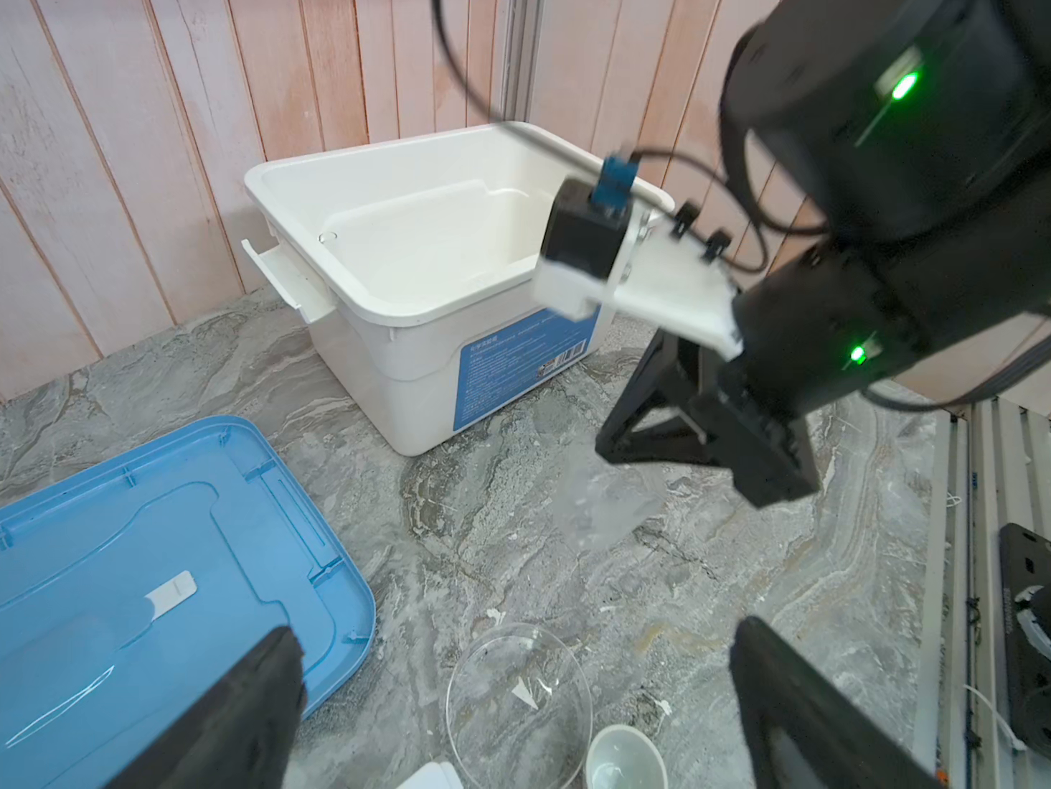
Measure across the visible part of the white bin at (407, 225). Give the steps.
True size ~ 26.5 cm
Edges: (370, 145), (519, 396)
Apparent size = sqrt((519 - 370)**2 + (396 - 145)**2) = 292 px
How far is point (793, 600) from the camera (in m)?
0.38
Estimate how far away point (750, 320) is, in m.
0.20
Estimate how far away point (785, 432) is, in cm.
20.0
